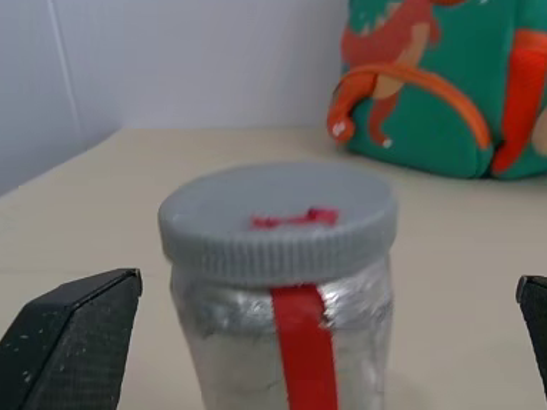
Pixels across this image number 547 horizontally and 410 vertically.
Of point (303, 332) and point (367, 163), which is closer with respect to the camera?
point (303, 332)

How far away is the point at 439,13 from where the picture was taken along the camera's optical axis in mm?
435

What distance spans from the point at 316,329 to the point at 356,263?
0.014 m

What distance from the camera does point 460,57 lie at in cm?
43.0

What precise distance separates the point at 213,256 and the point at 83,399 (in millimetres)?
31

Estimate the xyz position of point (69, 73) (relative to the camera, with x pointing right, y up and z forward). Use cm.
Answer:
(-25.3, 16.2, 72.2)

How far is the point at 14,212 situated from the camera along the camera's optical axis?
0.431 m

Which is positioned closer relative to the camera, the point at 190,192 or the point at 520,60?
the point at 190,192

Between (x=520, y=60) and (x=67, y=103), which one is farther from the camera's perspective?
(x=67, y=103)

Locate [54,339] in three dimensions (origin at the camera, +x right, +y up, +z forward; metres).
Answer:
(-0.027, -0.017, 0.069)

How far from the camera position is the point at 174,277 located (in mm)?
103

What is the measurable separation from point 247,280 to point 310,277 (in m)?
0.010

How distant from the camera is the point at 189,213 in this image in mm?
105

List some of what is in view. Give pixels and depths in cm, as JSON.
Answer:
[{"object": "jar", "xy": [284, 385], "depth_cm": 9.3}, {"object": "grey lid", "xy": [279, 215], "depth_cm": 10.2}]

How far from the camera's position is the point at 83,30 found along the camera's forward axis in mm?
701

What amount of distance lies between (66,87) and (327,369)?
0.710 metres

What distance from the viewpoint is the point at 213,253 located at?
0.094 metres

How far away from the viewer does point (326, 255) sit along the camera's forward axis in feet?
0.304
